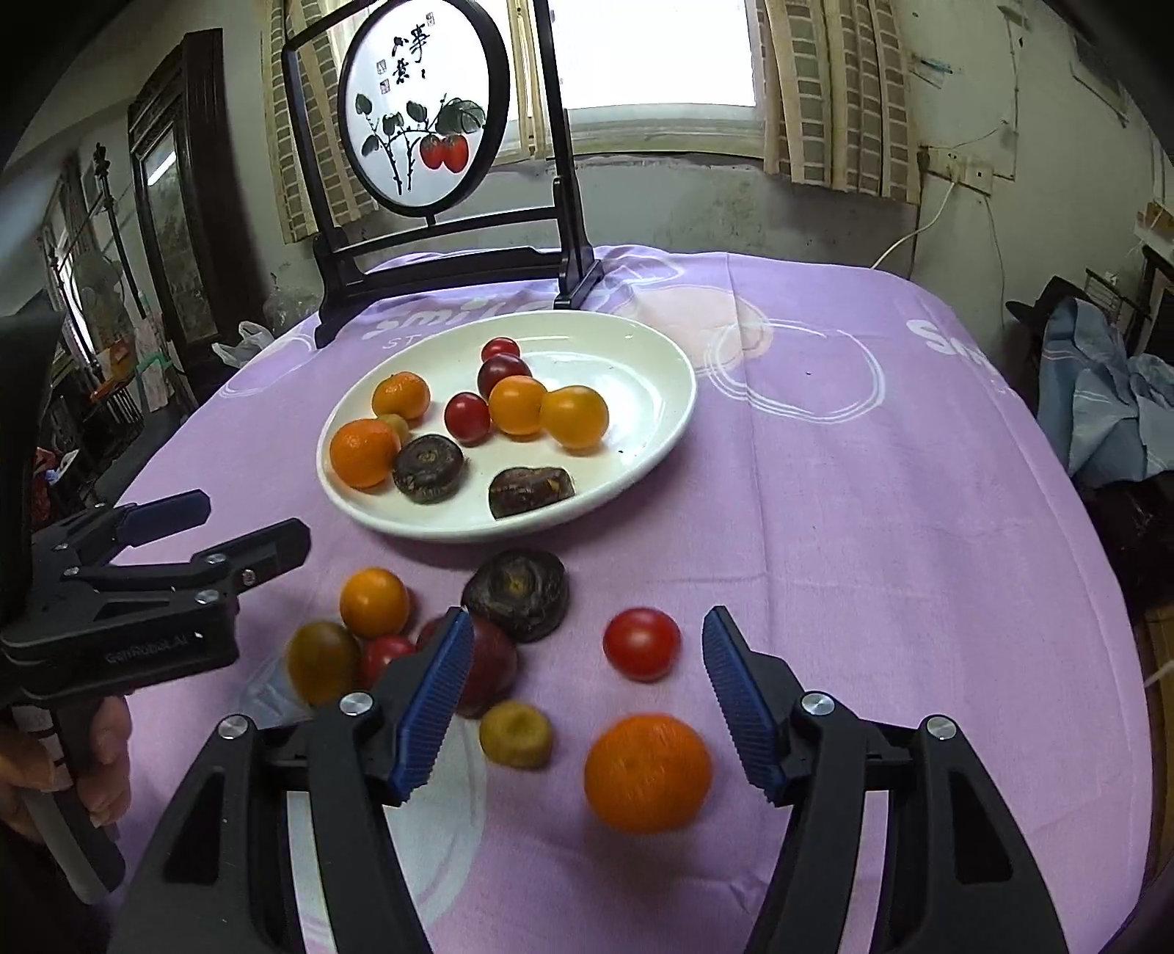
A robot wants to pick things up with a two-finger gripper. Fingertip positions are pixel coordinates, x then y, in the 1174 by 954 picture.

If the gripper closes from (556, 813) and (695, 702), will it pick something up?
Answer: Yes

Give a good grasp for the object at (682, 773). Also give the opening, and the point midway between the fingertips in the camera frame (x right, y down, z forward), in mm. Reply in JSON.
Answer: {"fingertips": [[555, 784], [732, 765]], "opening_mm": 65, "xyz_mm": [20, 100, 140]}

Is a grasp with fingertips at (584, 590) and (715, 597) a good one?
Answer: No

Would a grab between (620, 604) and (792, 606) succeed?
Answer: No

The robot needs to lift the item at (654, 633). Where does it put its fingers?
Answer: [[579, 653], [707, 645]]

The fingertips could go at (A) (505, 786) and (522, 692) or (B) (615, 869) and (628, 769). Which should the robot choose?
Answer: A

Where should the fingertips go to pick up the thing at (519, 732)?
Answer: [[481, 785], [558, 695]]

